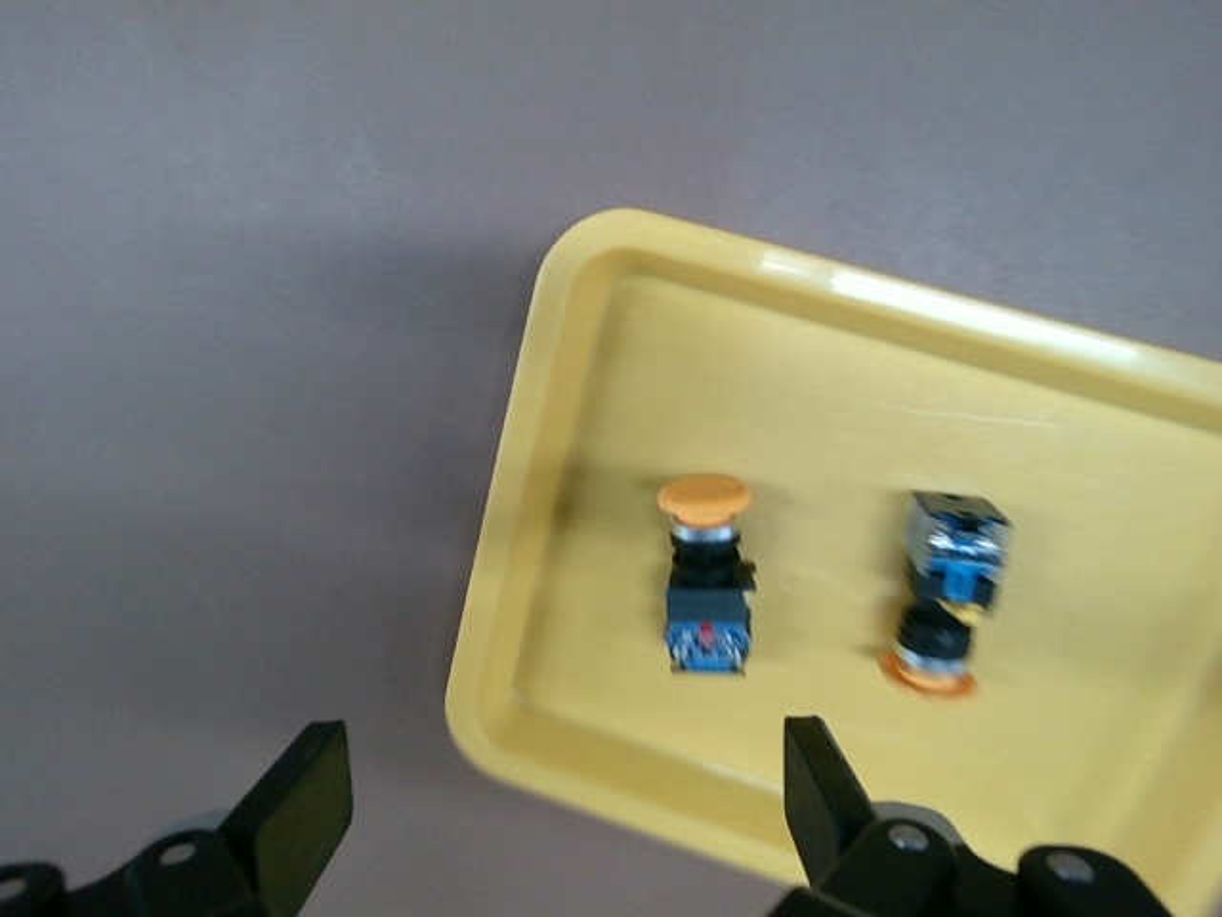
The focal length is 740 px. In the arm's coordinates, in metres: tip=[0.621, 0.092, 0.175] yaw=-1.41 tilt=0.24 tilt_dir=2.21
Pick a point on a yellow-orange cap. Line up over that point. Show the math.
Yellow-orange cap: at (707, 501)
Spot straight below the gripper: (669, 508)
Offset right in the image ≈ 0.018 m
Offset up in the image ≈ 0.013 m
Image right, in the arm's axes = (cos(yaw), sin(yaw)) = (cos(-1.41), sin(-1.41)) = (0.160, -0.987)
Image up, in the arm's axes = (-sin(yaw), cos(yaw)) = (0.987, 0.160)
Move = offset right * image right + offset up * image up = 0.018 * (0.160, -0.987) + 0.013 * (0.987, 0.160) = (0.016, -0.016) m
Target = tip + move = (0.621, 0.092) + (0.016, -0.016) = (0.637, 0.076) m
Length of the move = sqrt(0.016^2 + (-0.016)^2) = 0.023 m
Lined up to begin with (within 0.02 m)? 0.023 >= 0.02, so no
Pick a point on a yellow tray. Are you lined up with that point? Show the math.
Yellow tray: at (690, 348)
Spot straight below the gripper: (669, 508)
Offset right in the image ≈ 0.008 m
Offset up in the image ≈ 0.072 m
Image right, in the arm's axes = (cos(yaw), sin(yaw)) = (cos(-1.41), sin(-1.41)) = (0.160, -0.987)
Image up, in the arm's axes = (-sin(yaw), cos(yaw)) = (0.987, 0.160)
Move = offset right * image right + offset up * image up = 0.008 * (0.160, -0.987) + 0.072 * (0.987, 0.160) = (0.072, 0.004) m
Target = tip + move = (0.621, 0.092) + (0.072, 0.004) = (0.693, 0.096) m
Length of the move = sqrt(0.072^2 + 0.004^2) = 0.072 m
Lined up (within 0.02 m)? 0.072 >= 0.02, so no
